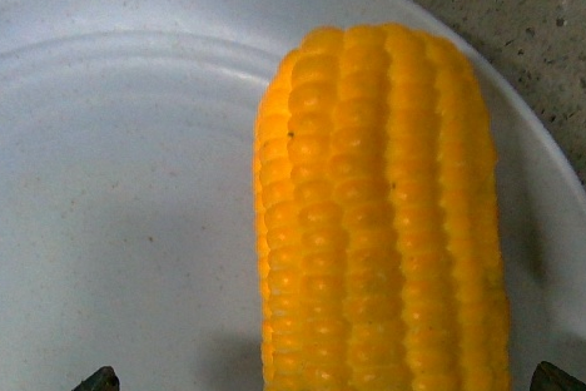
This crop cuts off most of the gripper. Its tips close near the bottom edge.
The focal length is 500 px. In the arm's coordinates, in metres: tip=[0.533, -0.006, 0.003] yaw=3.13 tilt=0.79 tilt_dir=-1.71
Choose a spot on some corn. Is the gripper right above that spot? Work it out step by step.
Corn: pixel (386, 370)
Where the gripper would land: (321, 378)
Offset right in the image ≈ 0.008 m
Offset up in the image ≈ 0.000 m
Image right, in the arm's axes = (cos(yaw), sin(yaw)) = (cos(3.13), sin(3.13)) = (-1.000, 0.012)
Image up, in the arm's axes = (-sin(yaw), cos(yaw)) = (-0.012, -1.000)
Move = offset right × image right + offset up × image up = 0.008 × (-1.000, 0.012) + 0.000 × (-0.012, -1.000) = (-0.008, 0.000) m
Target = tip + move = (0.533, -0.006) + (-0.008, 0.000) = (0.525, -0.006) m
Distance to move = √((-0.008)² + 0.000²) = 0.008 m
Lined up (within 0.02 m)? 0.008 < 0.02, so yes
